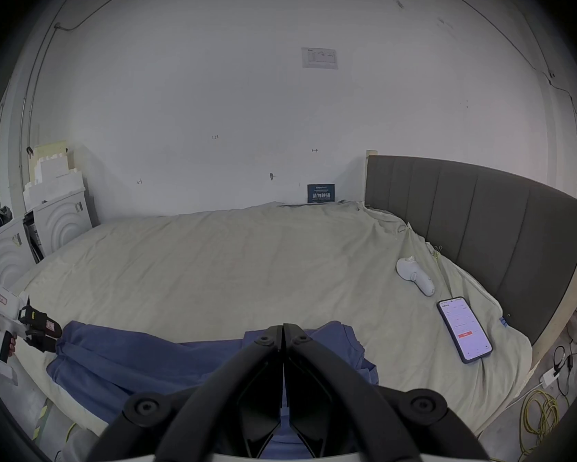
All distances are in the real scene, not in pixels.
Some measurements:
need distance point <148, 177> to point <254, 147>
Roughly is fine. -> Around 79 centimeters.
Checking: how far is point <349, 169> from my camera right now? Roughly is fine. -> Around 117 centimeters.
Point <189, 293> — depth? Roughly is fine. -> Around 42 centimeters.
